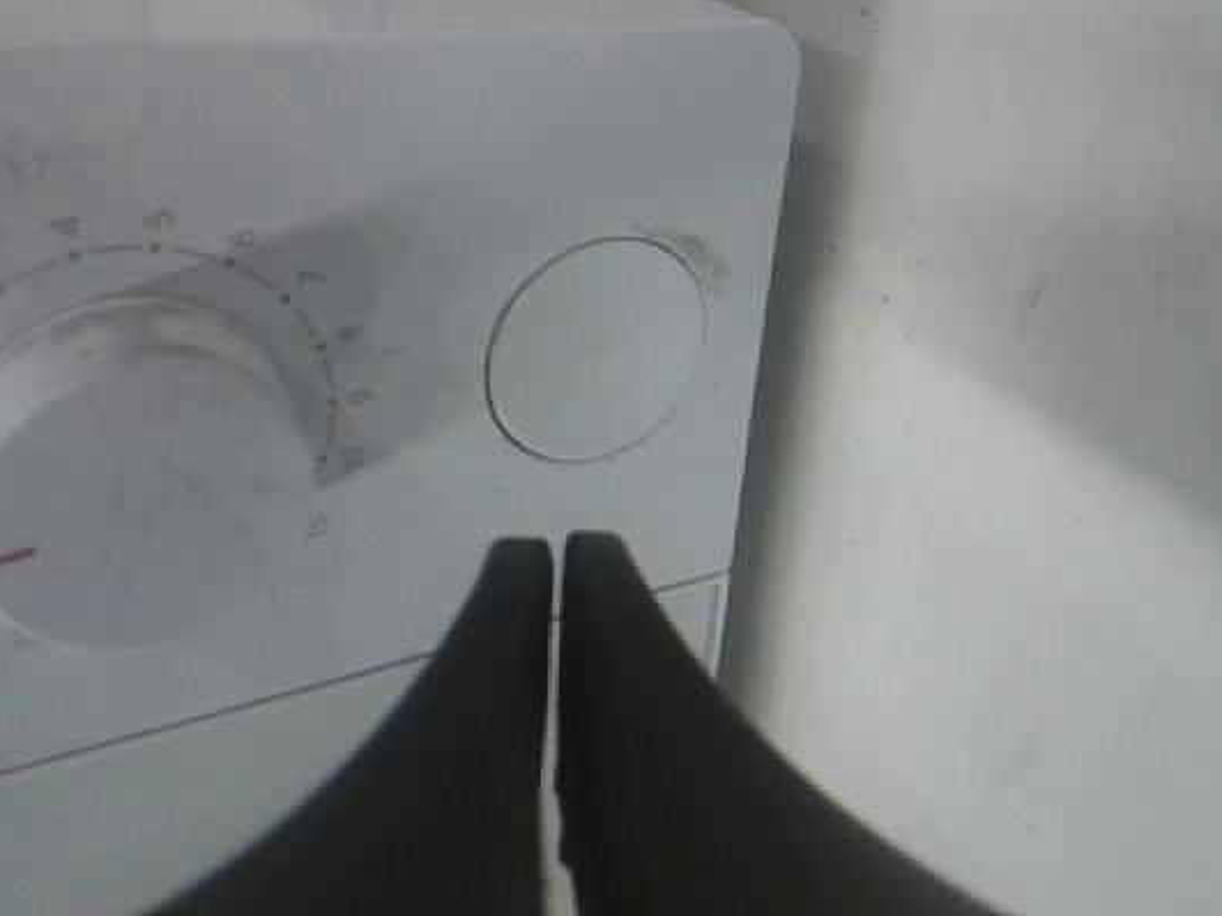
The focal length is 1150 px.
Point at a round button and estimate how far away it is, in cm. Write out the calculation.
Pixel: (594, 348)
Endpoints: (508, 439), (684, 263)
Size in pixels = sqrt((684 - 508)^2 + (439 - 263)^2) = 249 px
Real size: about 3.6 cm
Distance = focal length * real size / size in pixels = 1150 * 3.6 / 249 = 16.6 cm
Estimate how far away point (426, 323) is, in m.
0.151
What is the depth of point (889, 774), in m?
0.190
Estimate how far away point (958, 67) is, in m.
0.159
